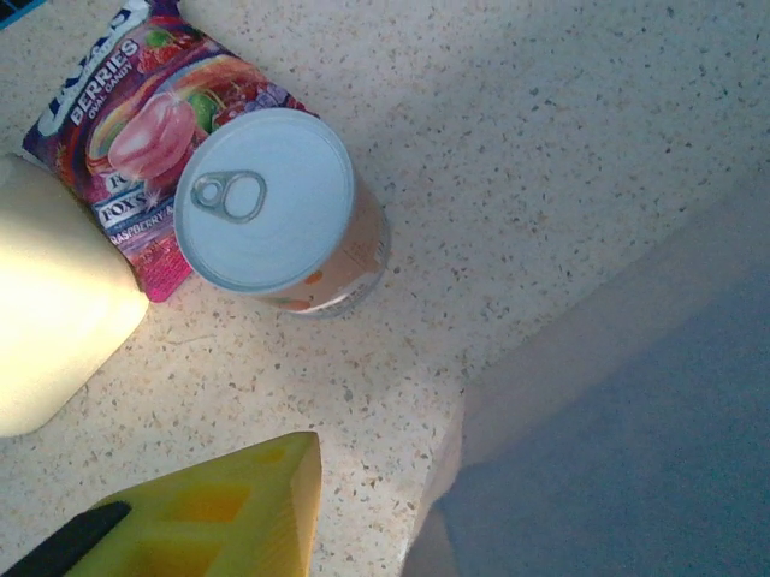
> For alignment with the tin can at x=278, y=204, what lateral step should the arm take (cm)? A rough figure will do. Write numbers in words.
Left: four centimetres
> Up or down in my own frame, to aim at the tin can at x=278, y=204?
Up
